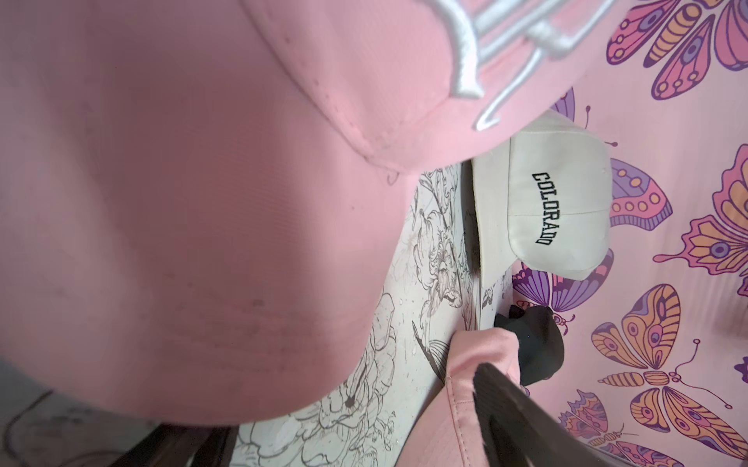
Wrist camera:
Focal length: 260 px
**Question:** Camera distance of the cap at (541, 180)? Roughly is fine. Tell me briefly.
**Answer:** Close to 28 centimetres.

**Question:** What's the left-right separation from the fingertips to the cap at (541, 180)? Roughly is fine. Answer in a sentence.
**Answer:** It comes to 19 centimetres to the right.

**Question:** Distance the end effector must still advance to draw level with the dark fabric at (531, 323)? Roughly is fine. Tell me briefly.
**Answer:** 24 centimetres or so.

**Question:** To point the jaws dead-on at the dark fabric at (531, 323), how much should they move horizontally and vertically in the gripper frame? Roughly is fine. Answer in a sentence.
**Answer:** You'd move 26 centimetres to the right and 22 centimetres down.

